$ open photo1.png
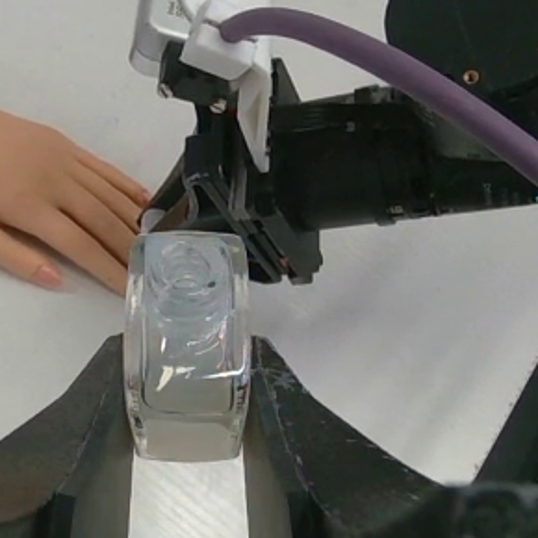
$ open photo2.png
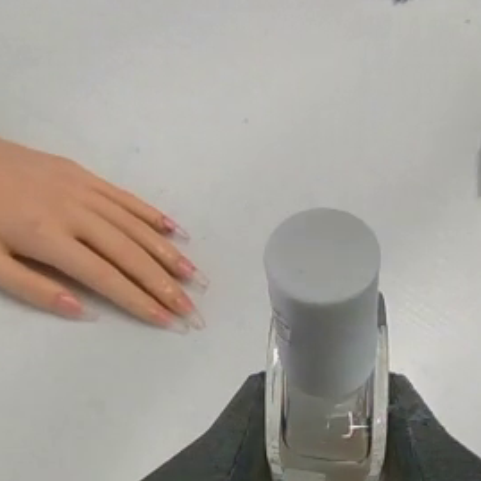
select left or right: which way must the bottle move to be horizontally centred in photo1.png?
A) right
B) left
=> A
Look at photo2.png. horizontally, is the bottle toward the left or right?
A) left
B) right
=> B
